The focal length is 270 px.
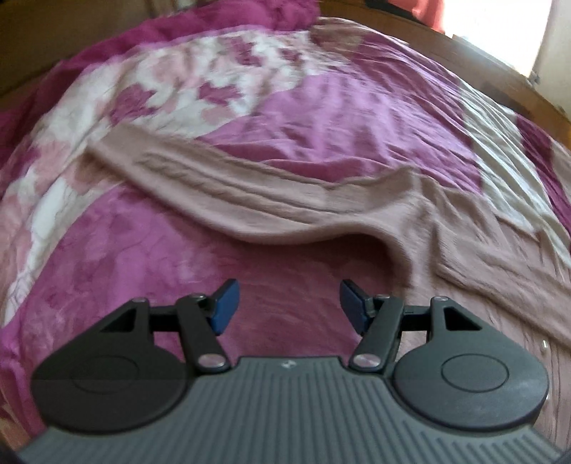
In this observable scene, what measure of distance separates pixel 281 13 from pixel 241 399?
1.070m

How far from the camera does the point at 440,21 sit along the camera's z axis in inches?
59.89

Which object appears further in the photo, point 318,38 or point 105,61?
point 318,38

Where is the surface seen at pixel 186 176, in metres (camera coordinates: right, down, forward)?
(-0.105, -0.043, 0.254)

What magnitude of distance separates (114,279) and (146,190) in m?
0.102

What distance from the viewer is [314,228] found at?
19.8 centimetres

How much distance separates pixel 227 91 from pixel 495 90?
7.723ft

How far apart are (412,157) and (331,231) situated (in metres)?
0.283

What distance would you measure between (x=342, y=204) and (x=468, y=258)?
0.536 ft

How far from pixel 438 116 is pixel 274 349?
65.9cm

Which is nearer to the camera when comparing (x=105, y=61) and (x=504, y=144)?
(x=105, y=61)

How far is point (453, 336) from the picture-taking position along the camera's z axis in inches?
2.42

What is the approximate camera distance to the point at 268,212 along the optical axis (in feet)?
0.823

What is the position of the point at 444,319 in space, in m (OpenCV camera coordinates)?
(0.051, 0.033, 0.073)

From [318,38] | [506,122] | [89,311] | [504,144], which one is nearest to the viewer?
[89,311]

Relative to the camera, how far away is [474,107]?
67.2cm

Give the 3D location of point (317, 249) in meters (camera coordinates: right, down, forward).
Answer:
(0.024, 0.026, 0.228)

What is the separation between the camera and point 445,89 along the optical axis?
0.697 m

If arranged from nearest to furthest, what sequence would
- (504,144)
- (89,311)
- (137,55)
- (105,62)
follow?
(89,311) → (105,62) → (137,55) → (504,144)

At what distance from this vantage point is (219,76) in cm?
45.1

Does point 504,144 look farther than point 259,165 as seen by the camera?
Yes

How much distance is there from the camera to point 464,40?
5.409ft

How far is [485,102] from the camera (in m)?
0.733
